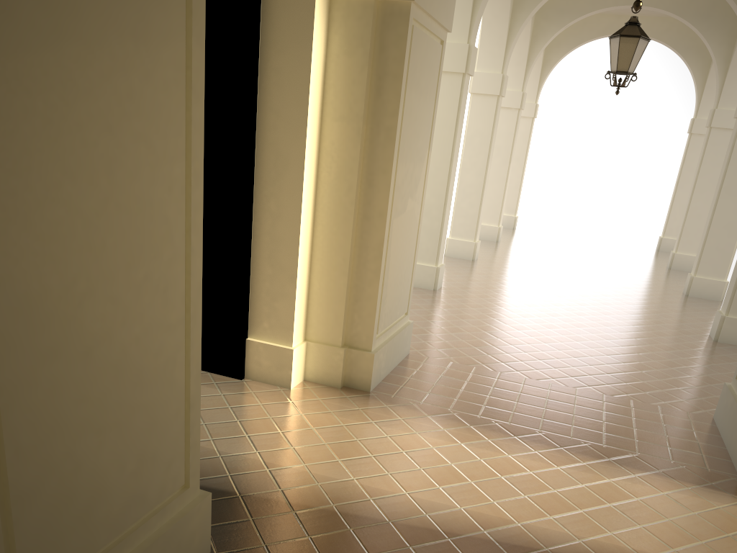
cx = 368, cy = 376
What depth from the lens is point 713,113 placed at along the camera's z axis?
1560 centimetres

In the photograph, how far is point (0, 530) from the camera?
2334mm

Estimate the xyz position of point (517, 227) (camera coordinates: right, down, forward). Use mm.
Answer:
(5307, -5325, 22397)

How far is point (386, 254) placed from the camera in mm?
6256

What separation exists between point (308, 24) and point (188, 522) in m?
4.20

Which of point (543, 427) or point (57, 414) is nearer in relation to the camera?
point (57, 414)

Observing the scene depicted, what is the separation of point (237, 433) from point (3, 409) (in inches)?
125

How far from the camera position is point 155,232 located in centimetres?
281

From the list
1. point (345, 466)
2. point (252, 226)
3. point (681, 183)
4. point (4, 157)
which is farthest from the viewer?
point (681, 183)

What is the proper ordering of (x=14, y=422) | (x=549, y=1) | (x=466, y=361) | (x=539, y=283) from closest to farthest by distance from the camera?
(x=14, y=422) → (x=466, y=361) → (x=539, y=283) → (x=549, y=1)

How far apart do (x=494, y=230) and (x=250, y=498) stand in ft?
50.0

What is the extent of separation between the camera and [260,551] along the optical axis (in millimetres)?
3938

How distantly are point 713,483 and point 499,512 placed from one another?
218 cm

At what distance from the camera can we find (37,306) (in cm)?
227

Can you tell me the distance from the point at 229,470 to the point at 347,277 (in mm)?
2351

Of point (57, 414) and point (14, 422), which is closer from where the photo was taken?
point (14, 422)

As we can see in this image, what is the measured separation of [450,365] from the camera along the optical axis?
25.0ft

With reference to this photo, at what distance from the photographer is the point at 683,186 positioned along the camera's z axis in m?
19.6

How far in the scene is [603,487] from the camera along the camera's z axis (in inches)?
204

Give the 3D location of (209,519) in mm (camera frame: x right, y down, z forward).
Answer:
(-954, 852, 3773)

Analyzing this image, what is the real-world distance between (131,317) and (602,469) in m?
4.24

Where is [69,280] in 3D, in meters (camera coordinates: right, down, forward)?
(-1.14, -0.37, 2.39)

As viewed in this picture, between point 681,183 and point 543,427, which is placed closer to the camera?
point 543,427
